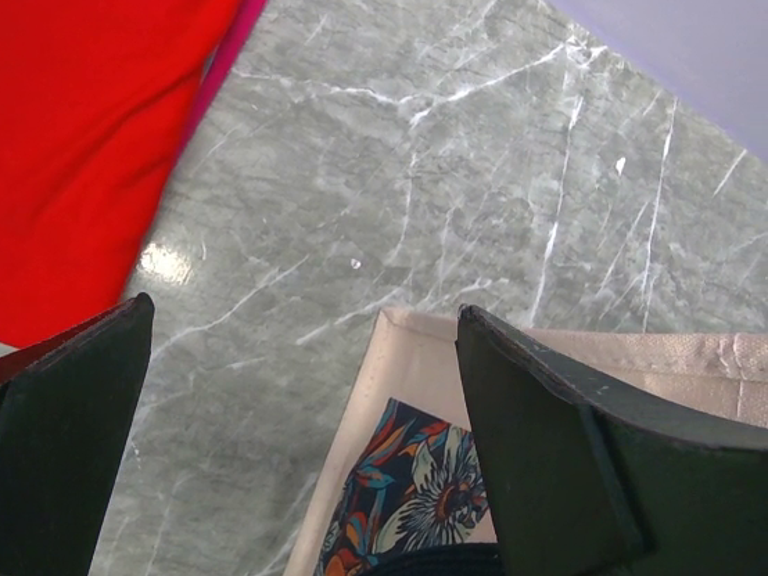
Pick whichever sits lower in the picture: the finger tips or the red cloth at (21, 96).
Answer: The finger tips.
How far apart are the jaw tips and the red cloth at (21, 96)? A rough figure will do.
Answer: 21 centimeters.
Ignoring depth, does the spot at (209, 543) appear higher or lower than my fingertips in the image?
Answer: Lower.
